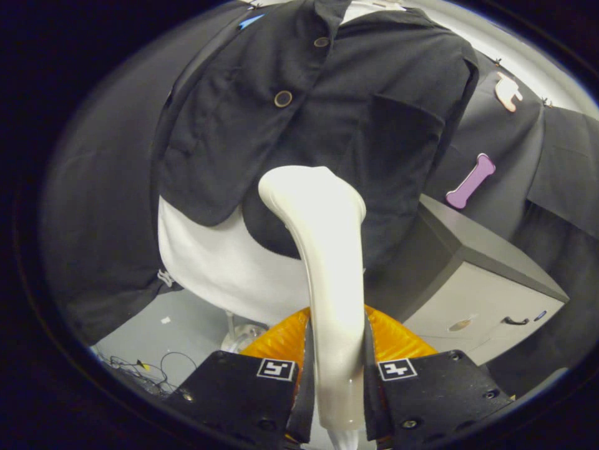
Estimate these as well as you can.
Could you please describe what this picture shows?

A gripper with orange fingers holds a smooth white handheld device in front of a hanging dark jacket with a white garment beneath it, with a grey cabinet-like object to the right.

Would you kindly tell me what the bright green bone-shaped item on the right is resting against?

It's purple, against dark fabric.

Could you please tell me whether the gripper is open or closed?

Closed around an object.

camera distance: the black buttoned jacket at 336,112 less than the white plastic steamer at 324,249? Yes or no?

No.

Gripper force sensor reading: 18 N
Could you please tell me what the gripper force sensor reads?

The gripper force sensor reads 18 N.

